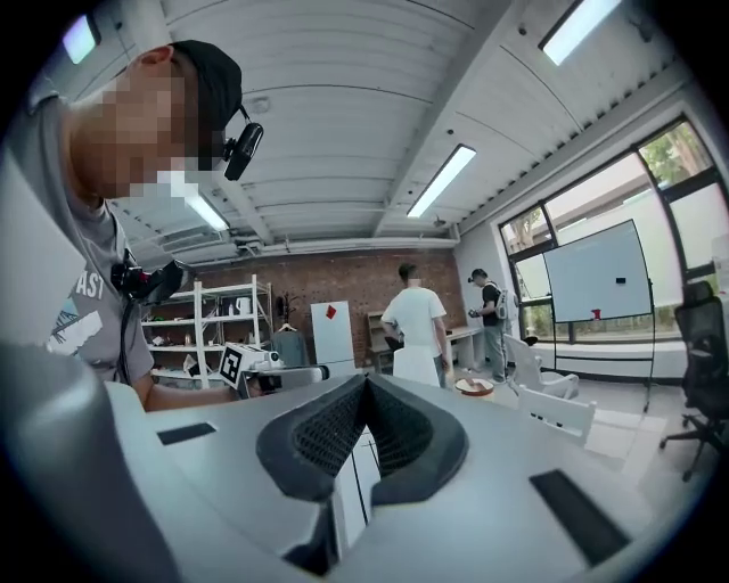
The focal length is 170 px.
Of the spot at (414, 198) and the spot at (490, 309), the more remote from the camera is the spot at (414, 198).
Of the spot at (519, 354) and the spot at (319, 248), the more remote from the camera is the spot at (319, 248).
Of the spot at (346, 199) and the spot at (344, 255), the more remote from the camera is the spot at (344, 255).
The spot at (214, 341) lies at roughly 2.38 m from the camera.
